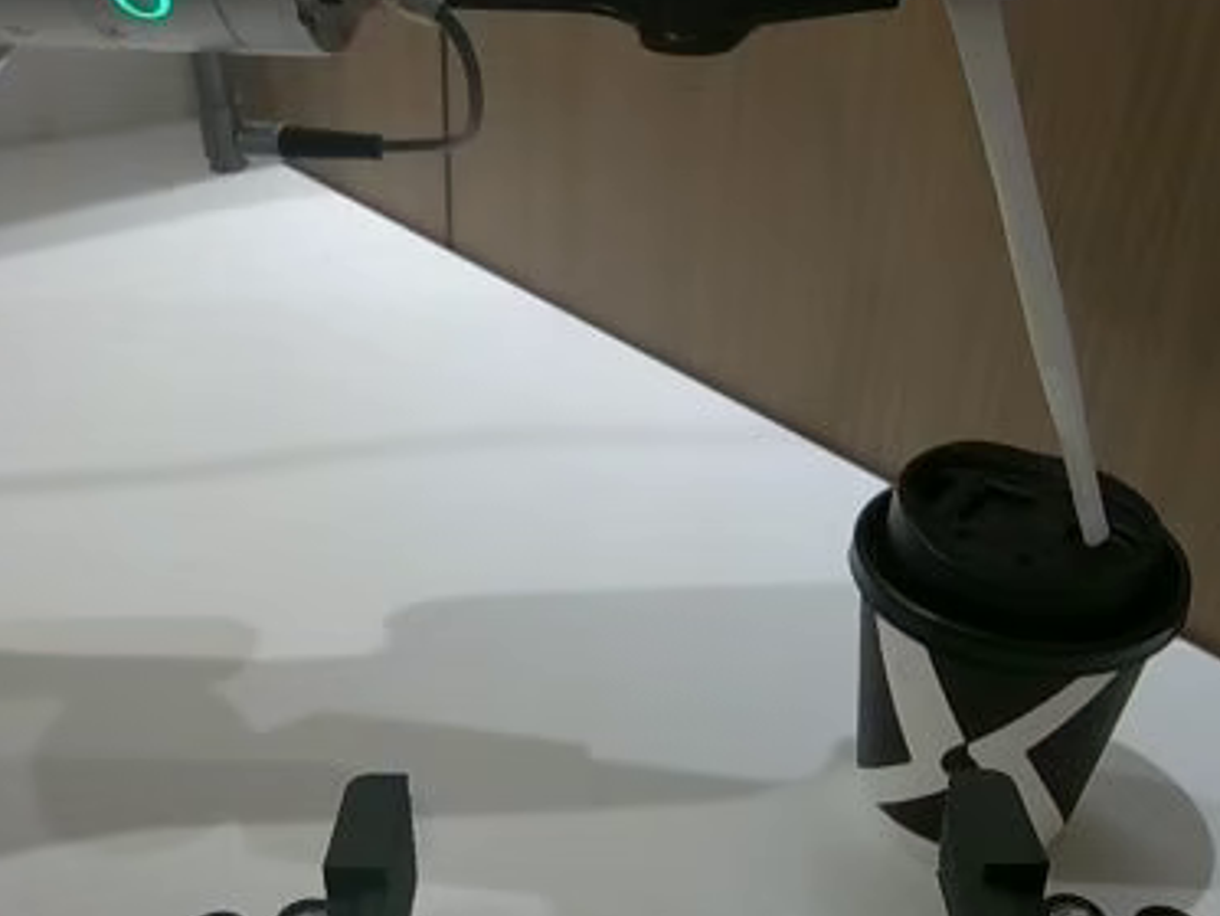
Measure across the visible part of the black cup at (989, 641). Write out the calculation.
Real size: about 7.7 cm
Edges: (862, 638), (1163, 647)
Size in the image = sqrt((1163 - 862)^2 + (647 - 638)^2) = 301 px
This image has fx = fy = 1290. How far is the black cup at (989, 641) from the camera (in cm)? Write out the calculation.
Distance = focal length * real size / size in the image = 1290 * 7.7 / 301 = 33.0 cm
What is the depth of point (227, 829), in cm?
39.5
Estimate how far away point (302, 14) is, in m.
0.27
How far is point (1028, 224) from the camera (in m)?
0.28
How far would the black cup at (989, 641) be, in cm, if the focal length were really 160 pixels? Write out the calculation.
Distance = focal length * real size / size in the image = 160 * 7.7 / 301 = 4.1 cm
